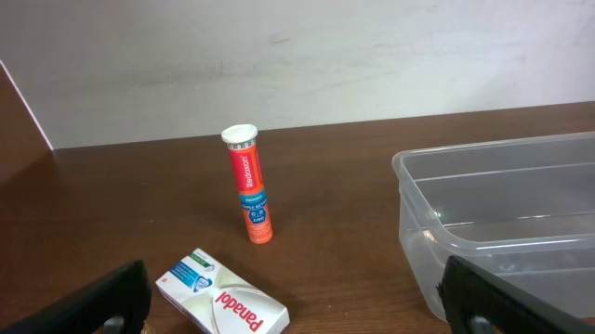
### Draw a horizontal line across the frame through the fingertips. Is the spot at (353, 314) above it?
no

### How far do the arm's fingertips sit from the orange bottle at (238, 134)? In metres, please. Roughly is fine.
0.20

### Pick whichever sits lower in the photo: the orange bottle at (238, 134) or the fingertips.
the fingertips

